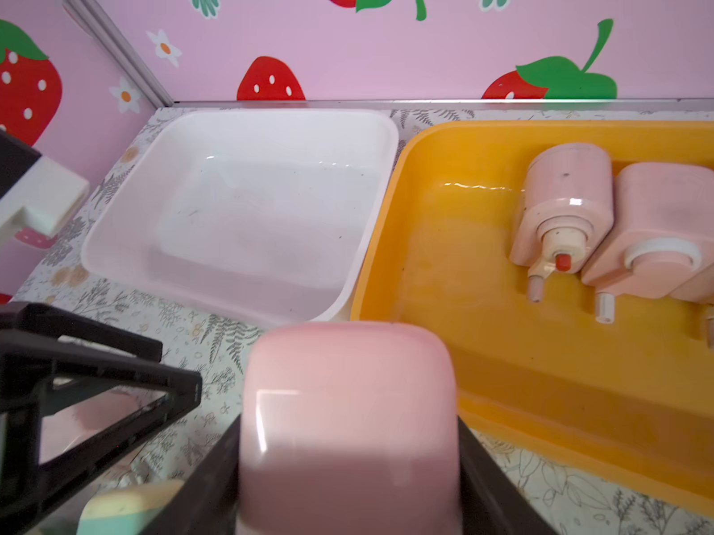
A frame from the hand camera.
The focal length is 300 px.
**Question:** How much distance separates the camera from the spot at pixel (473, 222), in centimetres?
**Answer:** 32.5

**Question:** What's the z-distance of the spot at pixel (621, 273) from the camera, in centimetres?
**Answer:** 23.4

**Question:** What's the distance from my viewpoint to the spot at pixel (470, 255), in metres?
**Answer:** 0.310

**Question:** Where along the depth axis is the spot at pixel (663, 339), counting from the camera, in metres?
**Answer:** 0.248

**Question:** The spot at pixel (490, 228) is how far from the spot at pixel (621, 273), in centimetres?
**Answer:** 11.1

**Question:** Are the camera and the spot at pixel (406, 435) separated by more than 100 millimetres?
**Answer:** no

